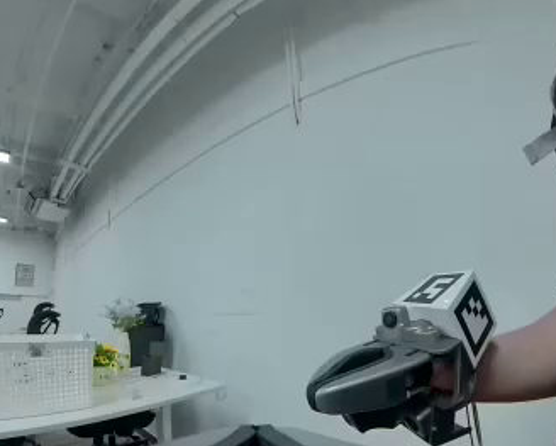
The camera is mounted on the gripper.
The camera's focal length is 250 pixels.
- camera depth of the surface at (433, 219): 0.888 metres
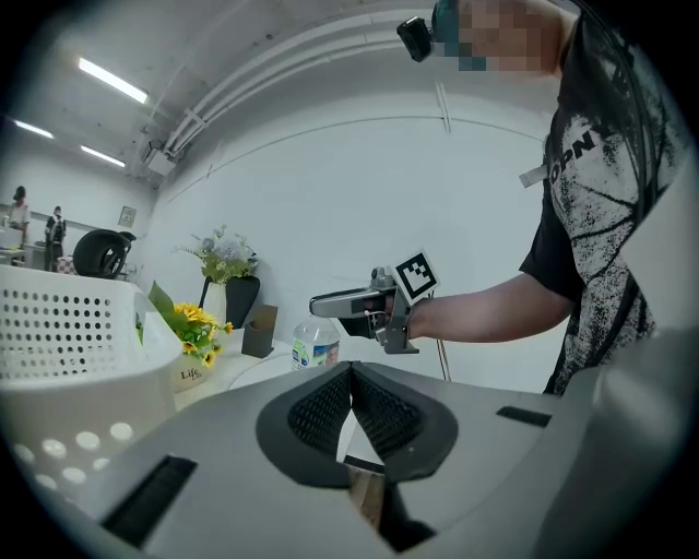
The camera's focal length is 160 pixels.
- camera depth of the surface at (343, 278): 0.827 metres
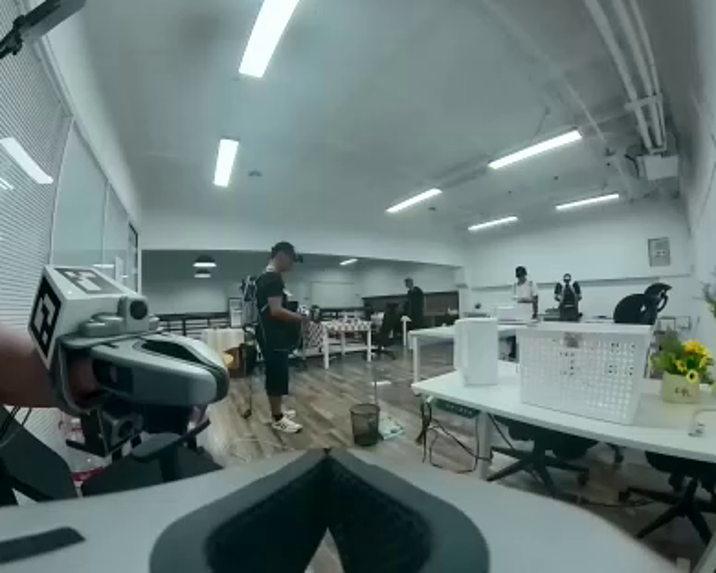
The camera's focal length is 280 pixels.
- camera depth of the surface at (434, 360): 4.905 metres
